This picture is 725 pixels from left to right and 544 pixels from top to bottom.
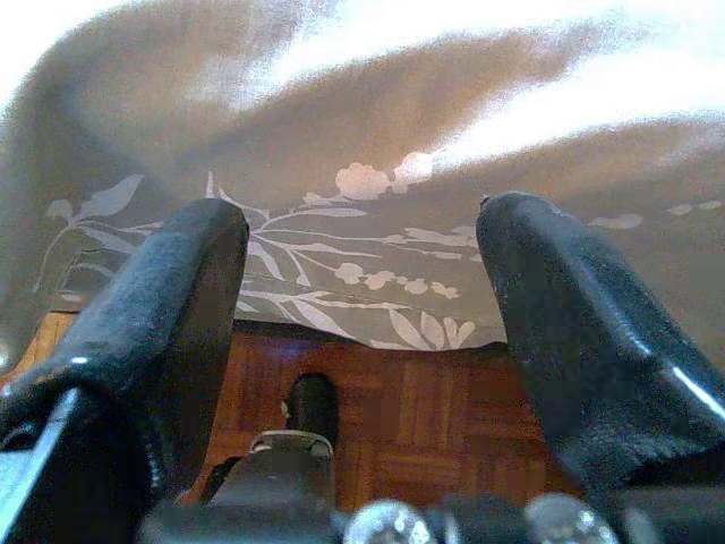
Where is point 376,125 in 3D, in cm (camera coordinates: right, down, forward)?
(0.3, -4.7, 14.9)

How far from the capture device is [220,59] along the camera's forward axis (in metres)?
0.129

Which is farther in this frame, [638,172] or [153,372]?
[638,172]

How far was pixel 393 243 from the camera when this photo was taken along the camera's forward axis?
0.717 feet

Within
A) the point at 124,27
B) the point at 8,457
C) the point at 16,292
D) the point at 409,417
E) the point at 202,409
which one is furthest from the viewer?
the point at 409,417

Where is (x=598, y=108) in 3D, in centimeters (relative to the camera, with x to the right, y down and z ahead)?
(6.8, -4.8, 13.4)

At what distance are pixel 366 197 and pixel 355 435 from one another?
59.3 cm

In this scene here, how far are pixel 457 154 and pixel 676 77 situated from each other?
65 millimetres

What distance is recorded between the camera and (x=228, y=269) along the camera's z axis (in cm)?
8.1

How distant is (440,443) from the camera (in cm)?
69.8

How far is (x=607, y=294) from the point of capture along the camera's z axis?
61mm

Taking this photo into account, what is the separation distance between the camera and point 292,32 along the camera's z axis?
130 mm

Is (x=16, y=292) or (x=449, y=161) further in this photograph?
(x=16, y=292)

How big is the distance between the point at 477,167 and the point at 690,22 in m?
0.070

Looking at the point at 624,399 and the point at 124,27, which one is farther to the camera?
the point at 124,27

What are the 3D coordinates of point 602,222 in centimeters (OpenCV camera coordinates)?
(8.4, -1.7, 16.2)

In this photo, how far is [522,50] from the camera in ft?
0.437

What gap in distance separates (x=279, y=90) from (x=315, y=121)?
0.051 feet

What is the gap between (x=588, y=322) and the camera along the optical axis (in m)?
0.062

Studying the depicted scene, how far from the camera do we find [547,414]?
74 mm

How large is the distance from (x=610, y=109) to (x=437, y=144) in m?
0.051

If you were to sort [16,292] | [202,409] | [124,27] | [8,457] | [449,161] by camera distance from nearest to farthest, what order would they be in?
[8,457]
[202,409]
[124,27]
[449,161]
[16,292]

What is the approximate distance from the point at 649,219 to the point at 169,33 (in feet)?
0.538
